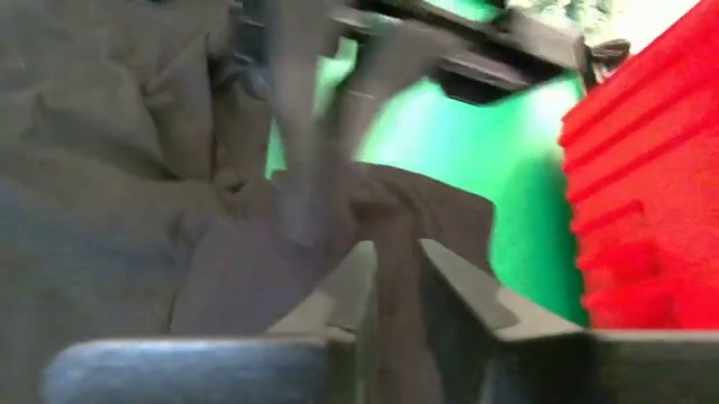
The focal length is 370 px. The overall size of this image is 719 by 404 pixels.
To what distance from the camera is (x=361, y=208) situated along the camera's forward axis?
0.920 ft

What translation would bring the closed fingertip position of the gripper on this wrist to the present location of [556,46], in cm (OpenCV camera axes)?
(6.9, -8.1, 3.5)

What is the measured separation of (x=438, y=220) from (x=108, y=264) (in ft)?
0.77

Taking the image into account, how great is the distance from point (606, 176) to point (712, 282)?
4.53 inches

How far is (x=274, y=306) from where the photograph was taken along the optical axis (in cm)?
22.8

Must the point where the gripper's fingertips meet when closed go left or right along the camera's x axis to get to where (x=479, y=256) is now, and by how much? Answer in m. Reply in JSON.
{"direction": "right", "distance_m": 0.091}

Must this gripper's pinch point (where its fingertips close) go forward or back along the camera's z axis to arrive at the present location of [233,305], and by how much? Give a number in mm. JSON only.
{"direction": "forward", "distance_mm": 112}

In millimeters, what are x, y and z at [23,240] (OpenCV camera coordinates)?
(-191, 22, 207)

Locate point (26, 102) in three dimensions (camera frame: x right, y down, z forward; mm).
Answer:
(-223, -67, 243)

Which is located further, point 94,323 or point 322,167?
point 94,323

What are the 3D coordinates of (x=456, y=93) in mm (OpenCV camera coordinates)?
(51, -56, 186)

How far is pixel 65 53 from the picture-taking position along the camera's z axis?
0.855 ft

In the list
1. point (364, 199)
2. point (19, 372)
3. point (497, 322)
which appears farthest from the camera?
point (364, 199)

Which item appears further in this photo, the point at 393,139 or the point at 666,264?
the point at 393,139

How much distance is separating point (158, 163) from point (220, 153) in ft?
0.13

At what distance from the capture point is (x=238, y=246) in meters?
0.24

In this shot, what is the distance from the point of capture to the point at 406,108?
0.35 meters

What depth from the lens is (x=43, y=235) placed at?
8.29 inches

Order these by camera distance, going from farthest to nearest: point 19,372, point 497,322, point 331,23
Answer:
point 19,372
point 331,23
point 497,322

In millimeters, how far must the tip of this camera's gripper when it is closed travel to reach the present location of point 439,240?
196

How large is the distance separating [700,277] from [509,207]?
0.15 metres

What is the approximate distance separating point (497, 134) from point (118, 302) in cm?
35.4

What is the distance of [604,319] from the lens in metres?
0.27

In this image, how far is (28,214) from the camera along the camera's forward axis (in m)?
0.21

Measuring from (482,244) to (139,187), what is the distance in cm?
26.2

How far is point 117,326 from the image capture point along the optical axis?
0.653 feet

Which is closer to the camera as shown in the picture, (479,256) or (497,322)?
(497,322)
